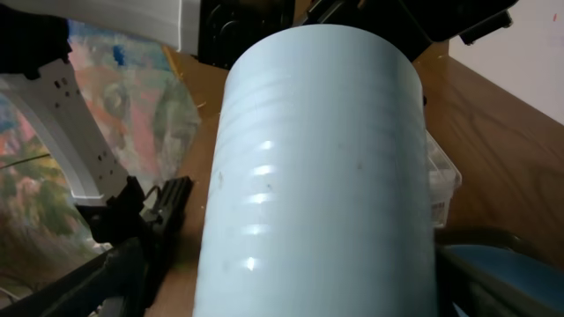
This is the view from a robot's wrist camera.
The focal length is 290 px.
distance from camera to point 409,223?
Maybe 0.070 metres.
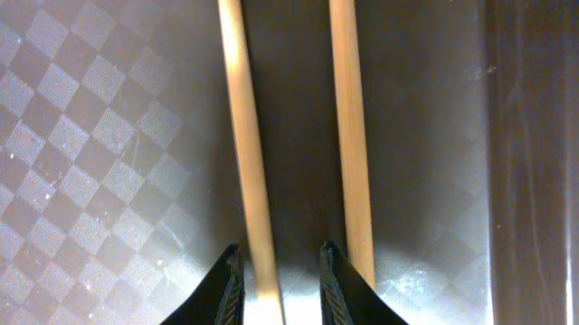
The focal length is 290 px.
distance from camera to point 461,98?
Maybe 0.086 metres.
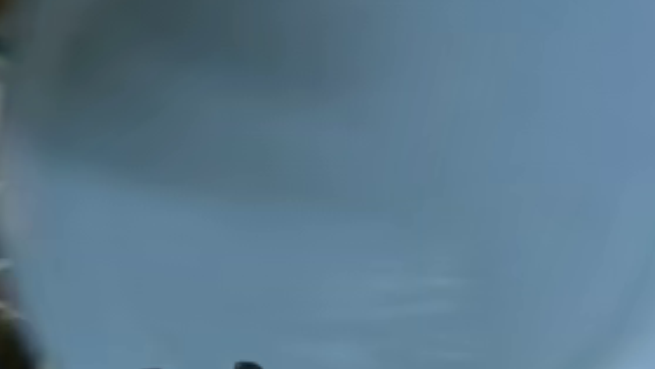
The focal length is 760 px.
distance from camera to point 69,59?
Maybe 0.160 metres.
